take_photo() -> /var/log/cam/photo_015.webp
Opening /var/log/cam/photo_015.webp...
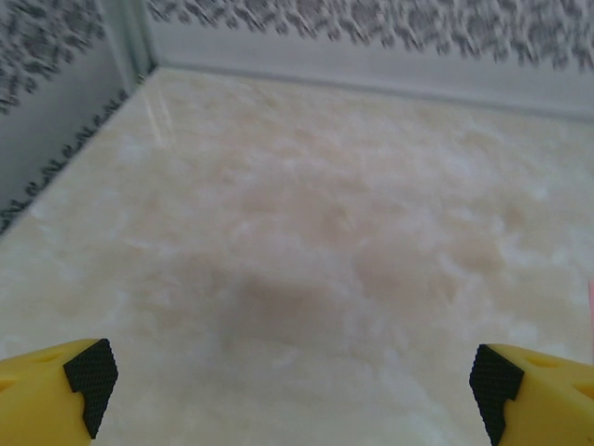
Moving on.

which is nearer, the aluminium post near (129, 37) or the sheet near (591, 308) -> The sheet
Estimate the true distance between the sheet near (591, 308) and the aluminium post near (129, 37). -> 527 millimetres
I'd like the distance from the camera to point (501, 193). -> 317 millimetres
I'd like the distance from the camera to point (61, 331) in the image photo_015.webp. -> 227 millimetres
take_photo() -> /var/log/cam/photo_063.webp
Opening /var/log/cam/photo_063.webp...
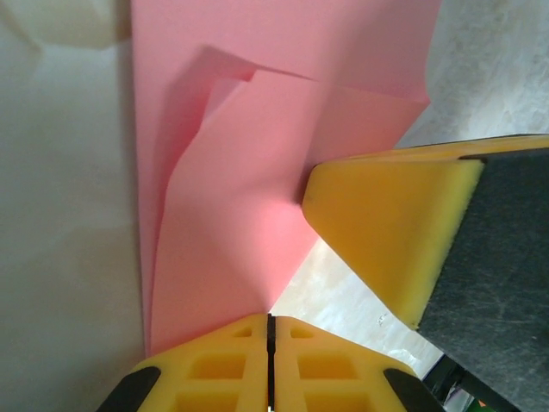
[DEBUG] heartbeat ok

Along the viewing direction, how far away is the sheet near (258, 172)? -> 79 millimetres
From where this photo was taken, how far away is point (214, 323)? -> 86 millimetres
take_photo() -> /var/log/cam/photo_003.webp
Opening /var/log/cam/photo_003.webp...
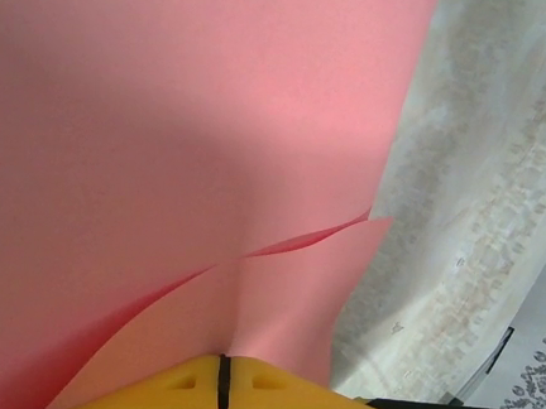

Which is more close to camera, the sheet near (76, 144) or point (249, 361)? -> The sheet near (76, 144)
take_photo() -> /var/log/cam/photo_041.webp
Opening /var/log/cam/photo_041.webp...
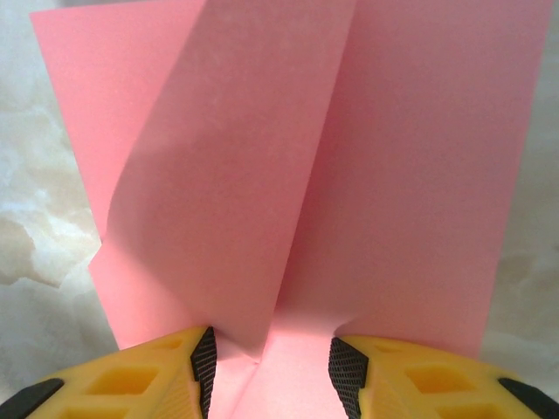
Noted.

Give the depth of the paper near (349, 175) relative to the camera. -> 71 millimetres
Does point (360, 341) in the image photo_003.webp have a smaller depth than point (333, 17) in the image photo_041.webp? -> No
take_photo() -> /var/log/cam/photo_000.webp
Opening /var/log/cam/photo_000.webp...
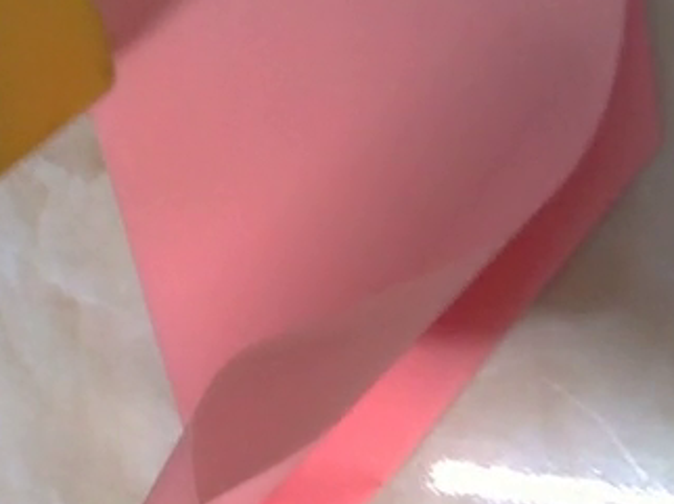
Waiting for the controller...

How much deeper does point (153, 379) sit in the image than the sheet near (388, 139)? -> 41 millimetres
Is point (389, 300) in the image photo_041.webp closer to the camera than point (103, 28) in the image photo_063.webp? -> No
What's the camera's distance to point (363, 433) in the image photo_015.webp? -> 195 millimetres
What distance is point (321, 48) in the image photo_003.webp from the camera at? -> 79 millimetres
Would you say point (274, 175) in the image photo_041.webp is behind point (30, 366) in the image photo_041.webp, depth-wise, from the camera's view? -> No
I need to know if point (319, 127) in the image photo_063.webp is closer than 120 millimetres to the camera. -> Yes
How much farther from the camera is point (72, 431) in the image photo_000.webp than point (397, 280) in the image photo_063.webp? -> 123 millimetres
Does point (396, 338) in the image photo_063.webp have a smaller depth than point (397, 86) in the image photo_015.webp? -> Yes
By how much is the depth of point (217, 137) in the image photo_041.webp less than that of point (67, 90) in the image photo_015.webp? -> 300 millimetres
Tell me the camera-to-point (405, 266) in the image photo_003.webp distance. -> 167 millimetres
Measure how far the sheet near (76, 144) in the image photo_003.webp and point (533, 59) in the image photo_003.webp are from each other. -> 164 millimetres
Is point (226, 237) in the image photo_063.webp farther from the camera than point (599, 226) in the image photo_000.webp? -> No
